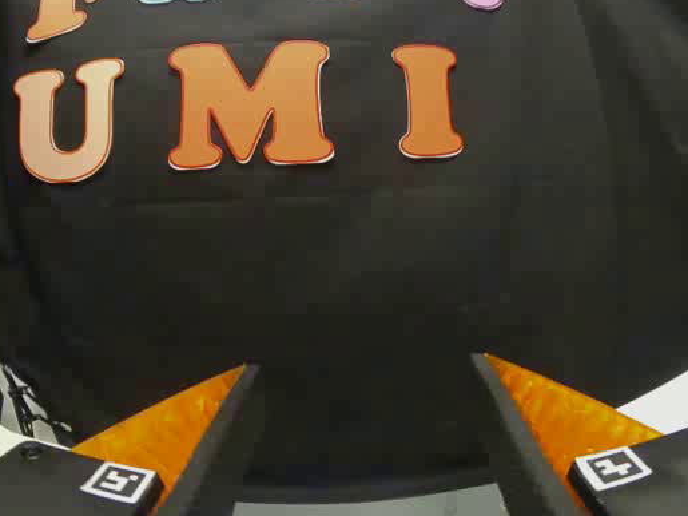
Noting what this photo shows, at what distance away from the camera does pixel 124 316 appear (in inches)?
40.99

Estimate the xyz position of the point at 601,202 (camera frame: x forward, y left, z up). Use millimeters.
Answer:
(1081, -730, 156)

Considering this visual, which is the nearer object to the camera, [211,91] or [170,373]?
[211,91]

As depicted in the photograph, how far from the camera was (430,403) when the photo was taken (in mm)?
1143

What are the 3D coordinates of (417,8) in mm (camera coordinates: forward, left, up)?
(982, -195, 759)

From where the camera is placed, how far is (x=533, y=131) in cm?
105.3

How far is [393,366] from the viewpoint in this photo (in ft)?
3.638

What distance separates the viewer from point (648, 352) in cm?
106.9

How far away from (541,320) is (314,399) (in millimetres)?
655

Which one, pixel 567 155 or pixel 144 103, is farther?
pixel 567 155

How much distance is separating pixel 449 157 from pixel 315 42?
1.552 ft

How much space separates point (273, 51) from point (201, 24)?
21.4cm

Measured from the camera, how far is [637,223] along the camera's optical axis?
3.437ft

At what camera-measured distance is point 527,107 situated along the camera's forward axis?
3.437 feet

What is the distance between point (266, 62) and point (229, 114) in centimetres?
17.5

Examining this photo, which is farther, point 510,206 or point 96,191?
point 510,206

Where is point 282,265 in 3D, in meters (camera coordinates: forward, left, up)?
(1.026, 0.144, -0.022)

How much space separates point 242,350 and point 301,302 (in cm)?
21.3

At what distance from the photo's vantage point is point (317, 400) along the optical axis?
111.4cm

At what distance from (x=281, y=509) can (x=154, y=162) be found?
4.223ft

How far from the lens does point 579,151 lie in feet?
3.487
